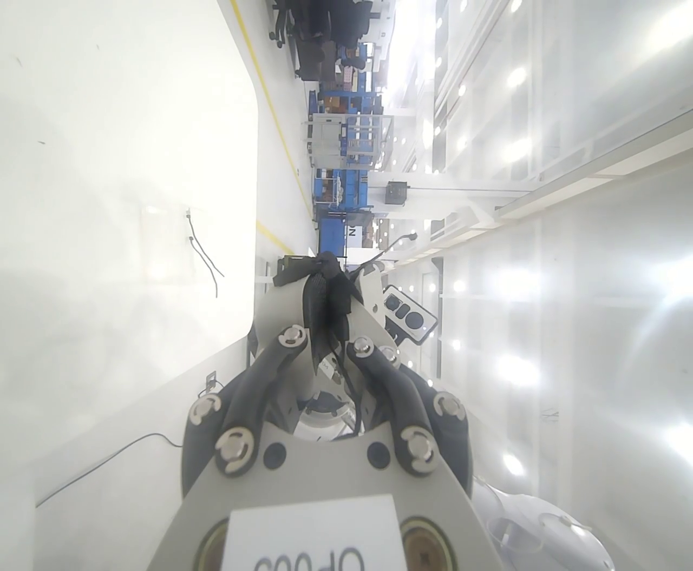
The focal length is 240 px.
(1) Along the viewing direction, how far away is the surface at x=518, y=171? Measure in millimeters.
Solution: 4421 millimeters, roughly.
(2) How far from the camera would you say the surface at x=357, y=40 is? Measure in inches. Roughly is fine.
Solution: The camera is 109 inches from the surface at x=357, y=40.
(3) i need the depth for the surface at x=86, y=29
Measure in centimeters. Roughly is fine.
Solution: I'd estimate 20 centimeters.
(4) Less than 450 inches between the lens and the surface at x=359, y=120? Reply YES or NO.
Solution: YES
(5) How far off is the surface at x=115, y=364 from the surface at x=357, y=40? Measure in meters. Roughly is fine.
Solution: About 3.86 meters apart.
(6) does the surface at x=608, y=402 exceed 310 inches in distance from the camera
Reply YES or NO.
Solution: NO
